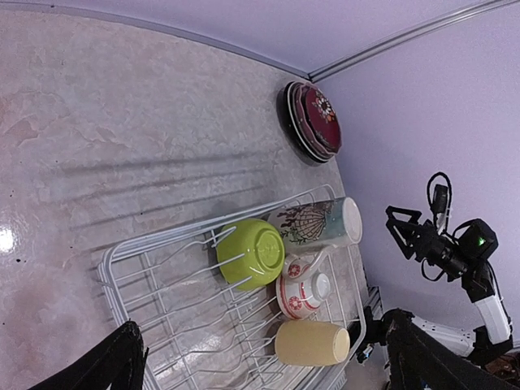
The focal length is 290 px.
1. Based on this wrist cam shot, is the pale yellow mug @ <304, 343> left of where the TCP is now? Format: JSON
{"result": false}
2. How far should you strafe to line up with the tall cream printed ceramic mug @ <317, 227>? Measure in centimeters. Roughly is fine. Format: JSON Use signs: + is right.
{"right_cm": 9}
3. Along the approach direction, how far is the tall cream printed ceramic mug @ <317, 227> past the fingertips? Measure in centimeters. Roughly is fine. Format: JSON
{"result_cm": 30}
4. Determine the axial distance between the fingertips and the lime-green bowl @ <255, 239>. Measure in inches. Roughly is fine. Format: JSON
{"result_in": 10}
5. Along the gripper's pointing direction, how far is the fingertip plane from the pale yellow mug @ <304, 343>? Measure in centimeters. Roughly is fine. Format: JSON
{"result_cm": 19}
